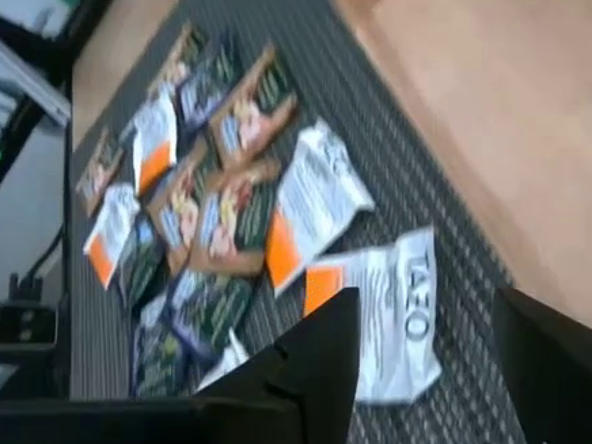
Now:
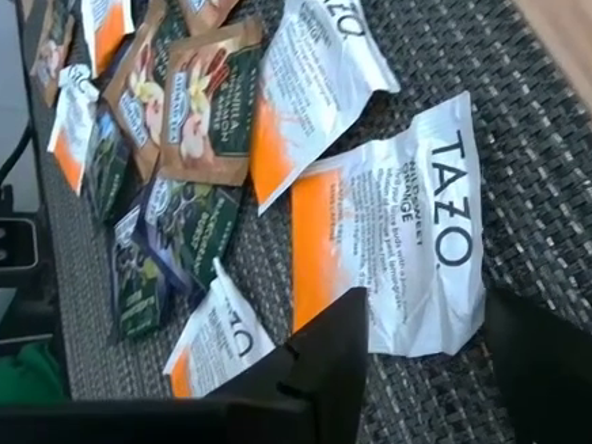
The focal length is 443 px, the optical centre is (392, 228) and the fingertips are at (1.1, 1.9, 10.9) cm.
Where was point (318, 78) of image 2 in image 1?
[320, 200]
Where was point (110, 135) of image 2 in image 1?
[147, 238]
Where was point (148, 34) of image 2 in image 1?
[189, 166]
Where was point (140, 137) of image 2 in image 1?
[174, 241]
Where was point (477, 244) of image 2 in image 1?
[432, 326]
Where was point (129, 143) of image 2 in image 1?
[164, 245]
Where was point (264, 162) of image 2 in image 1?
[277, 257]
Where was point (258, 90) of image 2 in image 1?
[274, 208]
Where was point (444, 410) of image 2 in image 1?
[402, 441]
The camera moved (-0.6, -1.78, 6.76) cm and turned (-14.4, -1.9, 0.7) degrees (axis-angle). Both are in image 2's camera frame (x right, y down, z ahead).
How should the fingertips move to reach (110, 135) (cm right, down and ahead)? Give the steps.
Match in image 1: (147, 238)
Lens distortion: small
Without the rotation = (147, 238) rotated by (14.4, 1.9, -0.7) degrees = (159, 129)
Parallax in x = 159 − 110 = 49 px
Pixels from centre = 159 − 392 = -233 px
Depth = (focal length × move right − pixels from centre × move ahead) ÷ parallax = (443 × (-0.6) − (-233) × 6.76) ÷ 49 = (-265.8 − (-1575.08)) ÷ 49 = 1309.28 ÷ 49 = 26.7 cm
Right of the camera ≈ -17.2 cm
Down from the camera ≈ -5.7 cm
From the fingertips = (right, down, depth) − fingertips = (-17.2, -5.7, 26.7) − (1.1, 1.9, 10.9) = (-18.3, -7.6, 15.8) cm
Is that point where the fingertips would close? no
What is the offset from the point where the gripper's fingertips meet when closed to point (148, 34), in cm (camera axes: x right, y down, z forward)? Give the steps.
Match in image 1: (189, 166)
Lens distortion: small
Without the rotation = (189, 166) rotated by (14.4, 1.9, -0.7) degrees = (192, 50)
Parallax in x = 192 − 148 = 44 px
Pixels from centre = 192 − 392 = -200 px
Depth = (focal length × move right − pixels from centre × move ahead) ÷ parallax = (443 × (-0.6) − (-200) × 6.76) ÷ 44 = (-265.8 − (-1352)) ÷ 44 = 1086.2 ÷ 44 = 24.7 cm
Right of the camera ≈ -13.8 cm
Down from the camera ≈ -11.0 cm
From the fingertips = (right, down, depth) − fingertips = (-13.8, -11.0, 24.7) − (1.1, 1.9, 10.9) = (-14.9, -12.9, 13.8) cm
Is that point where the fingertips would close? no
